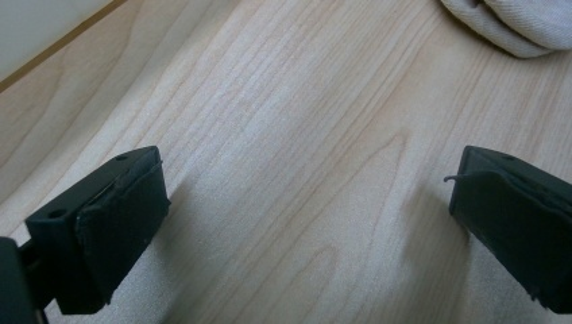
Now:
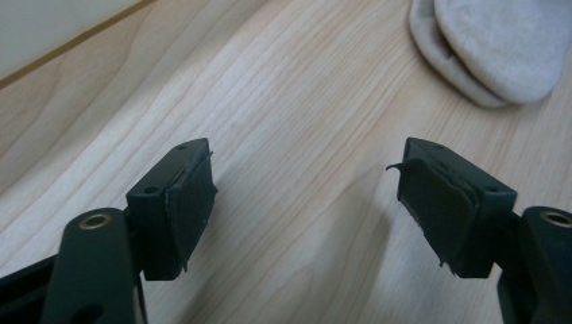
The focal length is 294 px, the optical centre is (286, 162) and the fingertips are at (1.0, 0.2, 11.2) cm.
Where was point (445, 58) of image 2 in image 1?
[471, 7]
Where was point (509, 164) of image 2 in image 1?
[558, 118]
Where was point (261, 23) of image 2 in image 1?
out of view
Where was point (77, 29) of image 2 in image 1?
[76, 18]
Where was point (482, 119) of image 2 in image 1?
[521, 71]
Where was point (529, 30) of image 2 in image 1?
out of view
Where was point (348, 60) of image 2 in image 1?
[362, 20]
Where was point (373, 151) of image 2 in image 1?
[395, 117]
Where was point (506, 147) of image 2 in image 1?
[553, 100]
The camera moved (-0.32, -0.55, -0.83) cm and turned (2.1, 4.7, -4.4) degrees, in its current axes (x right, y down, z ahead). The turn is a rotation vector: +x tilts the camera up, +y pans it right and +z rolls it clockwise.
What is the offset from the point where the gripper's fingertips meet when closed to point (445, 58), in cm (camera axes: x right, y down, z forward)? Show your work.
Same point in image 1: (471, 7)
Lens distortion: small
Without the rotation = (471, 7) rotated by (-2.1, -4.7, 4.4) degrees = (446, 40)
Disparity in y = 40 - 58 = -18 px
Pixels from centre = 40 - 162 = -122 px
Depth = (focal length · move down - pixels from centre · move ahead) / disparity = (294 · (-0.55) - (-122) · (-0.83)) / (-18) = (-161.7 - 101.26) / (-18) = -262.96 / (-18) = 14.6 cm
Right of the camera = (x - centre x) · depth / focal length = (445 - 286) · 14.6 / 294 = 7.9 cm
Down from the camera = (y - centre y) · depth / focal length = (58 - 162) · 14.6 / 294 = -5.2 cm
From the fingertips = (right, down, depth) - fingertips = (7.9, -5.2, 14.6) - (1.0, 0.2, 11.2) = (6.9, -5.4, 3.4) cm
Between the fingers? no
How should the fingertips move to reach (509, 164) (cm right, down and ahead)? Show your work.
Same point in image 1: (558, 118)
Lens distortion: small
Without the rotation = (558, 118) rotated by (-2.1, -4.7, 4.4) degrees = (517, 150)
Disparity in y = 150 - 164 = -14 px
Pixels from centre = 150 - 162 = -12 px
Depth = (focal length · move down - pixels from centre · move ahead) / disparity = (294 · (-0.55) - (-12) · (-0.83)) / (-14) = (-161.7 - 9.96) / (-14) = -171.66 / (-14) = 12.3 cm
Right of the camera = (x - centre x) · depth / focal length = (509 - 286) · 12.3 / 294 = 9.3 cm
Down from the camera = (y - centre y) · depth / focal length = (164 - 162) · 12.3 / 294 = 0.1 cm
From the fingertips = (right, down, depth) - fingertips = (9.3, 0.1, 12.3) - (1.0, 0.2, 11.2) = (8.3, -0.1, 1.1) cm
Between the fingers? no
